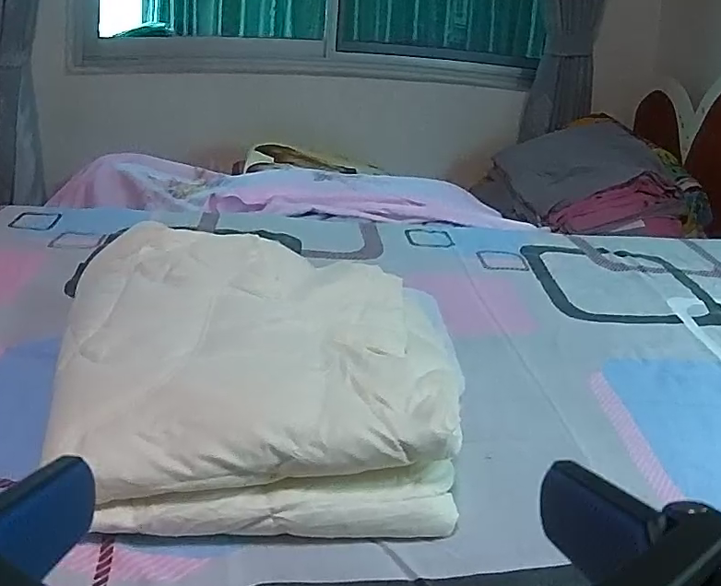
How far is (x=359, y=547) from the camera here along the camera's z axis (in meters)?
0.39

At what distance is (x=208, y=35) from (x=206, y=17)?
63 millimetres

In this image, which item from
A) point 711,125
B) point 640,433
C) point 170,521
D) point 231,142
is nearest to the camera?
point 170,521

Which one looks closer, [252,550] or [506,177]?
[252,550]

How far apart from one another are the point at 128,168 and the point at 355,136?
1006 mm

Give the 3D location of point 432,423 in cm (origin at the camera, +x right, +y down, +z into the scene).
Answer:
(4.5, 8.0, 41.3)

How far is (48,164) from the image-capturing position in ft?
6.79

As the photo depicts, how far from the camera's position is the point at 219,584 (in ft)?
1.15

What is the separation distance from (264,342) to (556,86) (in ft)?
6.76

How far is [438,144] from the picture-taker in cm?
230.2

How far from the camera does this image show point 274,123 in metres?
2.18

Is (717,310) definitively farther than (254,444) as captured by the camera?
Yes

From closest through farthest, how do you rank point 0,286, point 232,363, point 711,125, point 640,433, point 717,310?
point 232,363, point 640,433, point 0,286, point 717,310, point 711,125

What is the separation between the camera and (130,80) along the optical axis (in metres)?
2.04

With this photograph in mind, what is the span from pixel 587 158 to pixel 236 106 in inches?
43.93

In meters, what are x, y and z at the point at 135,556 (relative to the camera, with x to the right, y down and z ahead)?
(-0.130, 0.154, 0.363)

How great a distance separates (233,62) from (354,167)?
0.53 metres

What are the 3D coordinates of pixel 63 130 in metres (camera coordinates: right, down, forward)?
(-0.968, -0.536, 2.047)

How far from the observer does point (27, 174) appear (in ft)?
6.49

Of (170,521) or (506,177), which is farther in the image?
(506,177)

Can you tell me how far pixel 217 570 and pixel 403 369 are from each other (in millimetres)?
175

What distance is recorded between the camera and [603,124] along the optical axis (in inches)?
81.45

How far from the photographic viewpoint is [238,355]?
0.43m
